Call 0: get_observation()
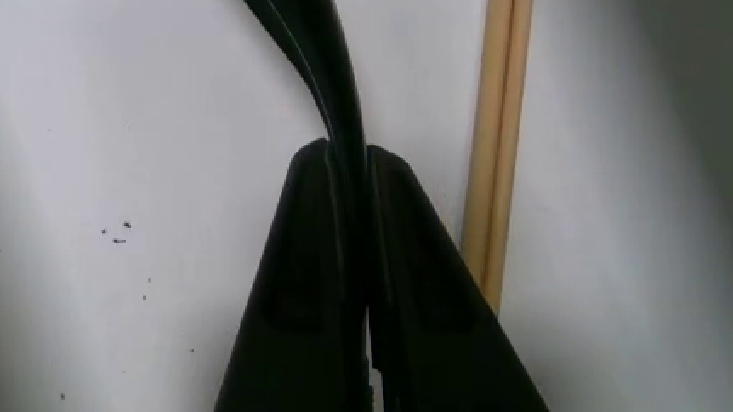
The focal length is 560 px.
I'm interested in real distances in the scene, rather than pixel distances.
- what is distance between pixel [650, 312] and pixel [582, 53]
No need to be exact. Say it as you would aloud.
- Ninety-eight millimetres
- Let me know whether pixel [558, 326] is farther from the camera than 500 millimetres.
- No
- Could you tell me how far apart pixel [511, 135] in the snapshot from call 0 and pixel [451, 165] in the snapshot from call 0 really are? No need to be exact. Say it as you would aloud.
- Twenty-five millimetres
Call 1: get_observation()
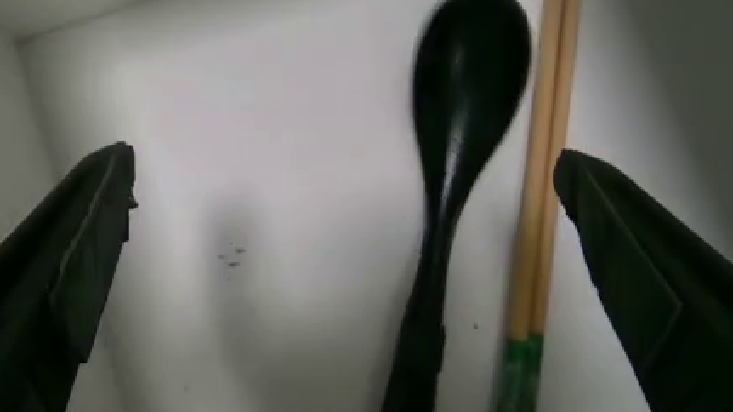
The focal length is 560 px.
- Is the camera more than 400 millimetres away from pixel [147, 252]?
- No
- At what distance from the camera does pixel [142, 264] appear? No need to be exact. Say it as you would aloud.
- Two hundred twenty-four millimetres
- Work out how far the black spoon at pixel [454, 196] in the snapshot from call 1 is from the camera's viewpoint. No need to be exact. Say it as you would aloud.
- Two hundred thirty-three millimetres
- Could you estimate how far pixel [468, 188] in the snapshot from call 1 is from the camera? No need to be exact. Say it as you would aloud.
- Two hundred thirty-six millimetres
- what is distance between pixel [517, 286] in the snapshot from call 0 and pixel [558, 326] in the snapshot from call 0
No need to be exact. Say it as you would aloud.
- Twenty millimetres
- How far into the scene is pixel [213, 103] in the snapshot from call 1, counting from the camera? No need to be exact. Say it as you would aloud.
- Two hundred thirty-one millimetres
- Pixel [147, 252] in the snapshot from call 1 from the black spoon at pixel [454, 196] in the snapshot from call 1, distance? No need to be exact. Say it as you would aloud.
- One hundred thirty millimetres
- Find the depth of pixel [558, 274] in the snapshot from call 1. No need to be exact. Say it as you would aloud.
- Two hundred fifty-two millimetres
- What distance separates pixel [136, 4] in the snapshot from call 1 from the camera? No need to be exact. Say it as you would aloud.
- Two hundred twenty-seven millimetres
